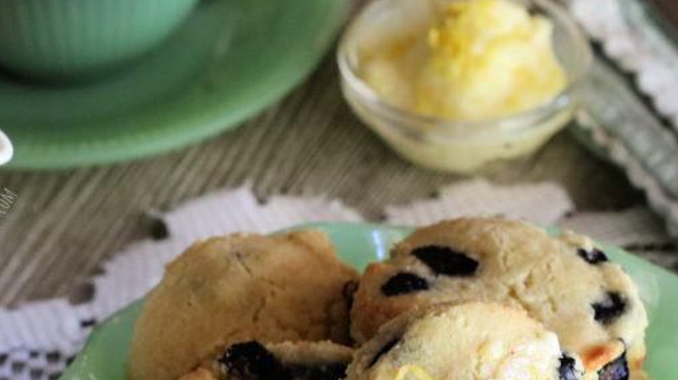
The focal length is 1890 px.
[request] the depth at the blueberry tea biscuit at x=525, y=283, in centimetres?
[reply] 41.3 centimetres
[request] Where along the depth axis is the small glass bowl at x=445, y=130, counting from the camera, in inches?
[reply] 20.3 inches
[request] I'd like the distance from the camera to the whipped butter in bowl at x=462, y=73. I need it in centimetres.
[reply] 51.5 centimetres
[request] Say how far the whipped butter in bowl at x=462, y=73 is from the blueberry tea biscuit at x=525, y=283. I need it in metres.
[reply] 0.119 metres
